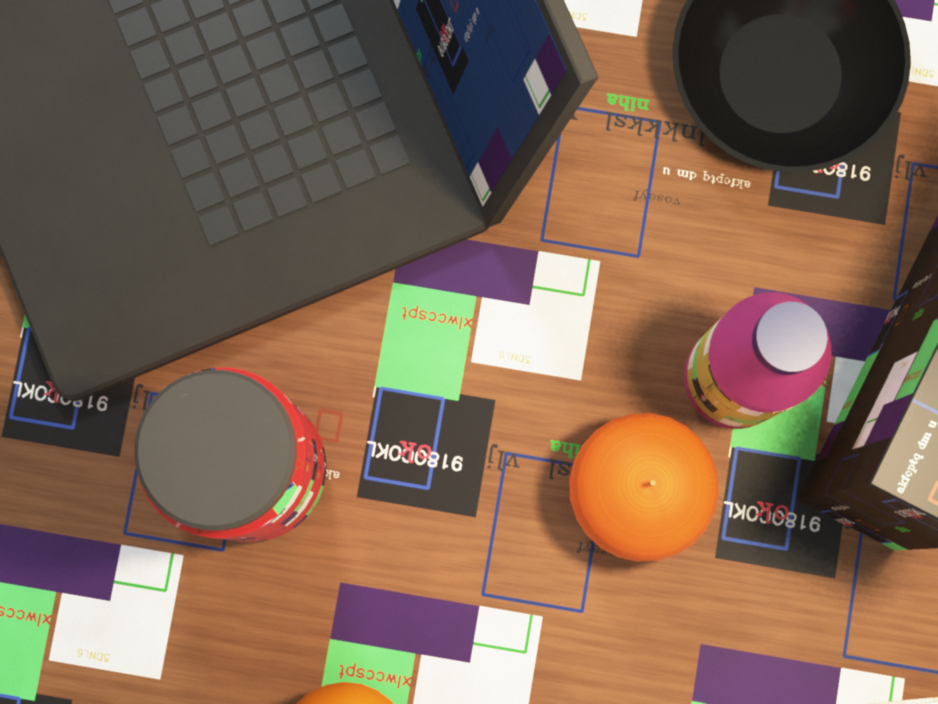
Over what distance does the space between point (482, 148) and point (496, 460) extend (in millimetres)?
161

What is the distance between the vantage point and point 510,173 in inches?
32.11

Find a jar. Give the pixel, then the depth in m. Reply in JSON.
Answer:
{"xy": [229, 457], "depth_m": 0.749}

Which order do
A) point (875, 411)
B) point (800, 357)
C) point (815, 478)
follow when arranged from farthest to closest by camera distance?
point (815, 478), point (875, 411), point (800, 357)

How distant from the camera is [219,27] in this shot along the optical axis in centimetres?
90.1

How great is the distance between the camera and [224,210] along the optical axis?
889mm

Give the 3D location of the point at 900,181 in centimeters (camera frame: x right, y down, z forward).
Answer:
(22.5, -8.9, 90.4)

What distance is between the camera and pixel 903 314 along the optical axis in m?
0.852

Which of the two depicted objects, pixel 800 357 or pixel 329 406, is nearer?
pixel 800 357

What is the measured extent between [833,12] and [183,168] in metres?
0.347

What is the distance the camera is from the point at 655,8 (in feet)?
3.005

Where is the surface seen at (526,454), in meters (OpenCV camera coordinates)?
(0.029, 0.053, 0.887)

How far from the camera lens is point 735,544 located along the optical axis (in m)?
0.881

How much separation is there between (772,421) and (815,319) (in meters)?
0.160

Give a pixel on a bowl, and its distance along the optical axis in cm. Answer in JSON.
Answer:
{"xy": [792, 77], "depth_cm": 90.7}

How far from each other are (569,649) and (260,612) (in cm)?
15.7

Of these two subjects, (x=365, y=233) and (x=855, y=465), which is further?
(x=365, y=233)

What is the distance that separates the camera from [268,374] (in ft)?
2.926

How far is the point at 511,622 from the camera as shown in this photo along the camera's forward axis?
34.49 inches
